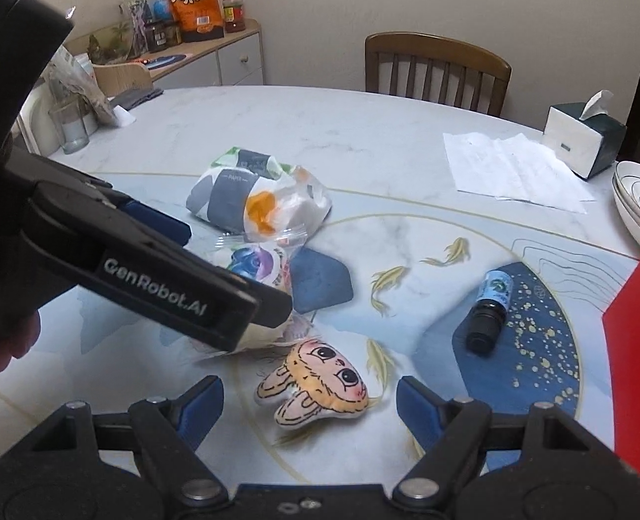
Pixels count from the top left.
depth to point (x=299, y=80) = 1.188 m.
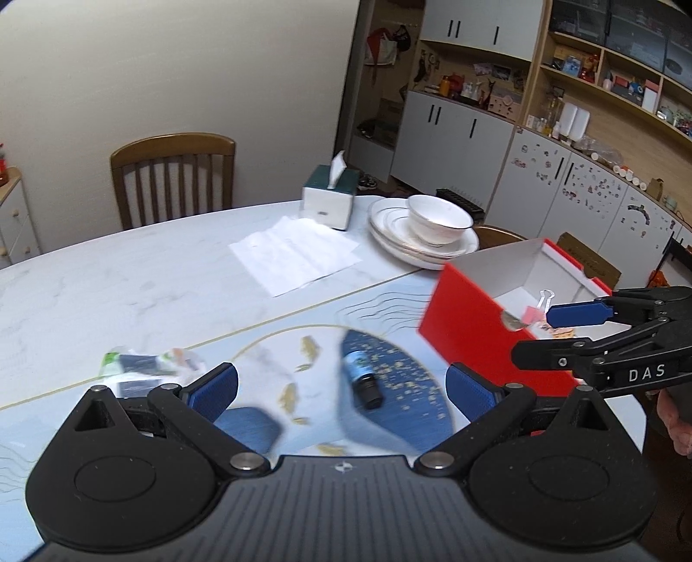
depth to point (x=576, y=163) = 1.419 m.
